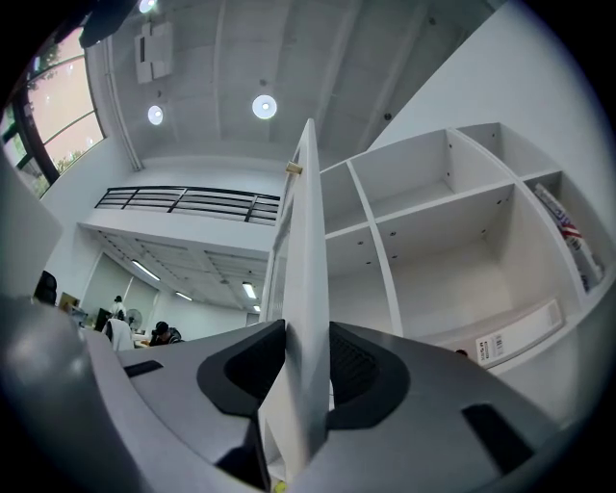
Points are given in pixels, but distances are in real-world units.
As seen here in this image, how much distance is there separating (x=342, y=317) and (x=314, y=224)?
1.402ft

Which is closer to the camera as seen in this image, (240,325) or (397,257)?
(397,257)

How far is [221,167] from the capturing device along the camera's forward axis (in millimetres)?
3145

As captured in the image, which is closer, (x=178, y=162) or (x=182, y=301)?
(x=178, y=162)

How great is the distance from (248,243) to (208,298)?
450.7 centimetres

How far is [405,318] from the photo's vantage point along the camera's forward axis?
13.93 inches

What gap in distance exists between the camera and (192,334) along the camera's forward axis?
4.530 metres

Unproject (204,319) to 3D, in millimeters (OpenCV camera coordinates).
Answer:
(-4100, 2856, 5015)

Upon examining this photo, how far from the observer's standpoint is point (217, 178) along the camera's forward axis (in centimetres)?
291.6

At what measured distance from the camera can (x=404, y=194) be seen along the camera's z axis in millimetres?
542

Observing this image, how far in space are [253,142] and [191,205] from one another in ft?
8.670

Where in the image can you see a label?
(492, 345)

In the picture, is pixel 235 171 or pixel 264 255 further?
pixel 235 171

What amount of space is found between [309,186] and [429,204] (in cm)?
27.6

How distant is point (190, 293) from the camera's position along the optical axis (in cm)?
465.0

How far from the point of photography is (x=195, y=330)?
4665 mm

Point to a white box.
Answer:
[531,322]

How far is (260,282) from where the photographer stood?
11.324 feet

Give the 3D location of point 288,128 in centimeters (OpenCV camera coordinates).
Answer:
(-42.3, -334.7, 330.6)
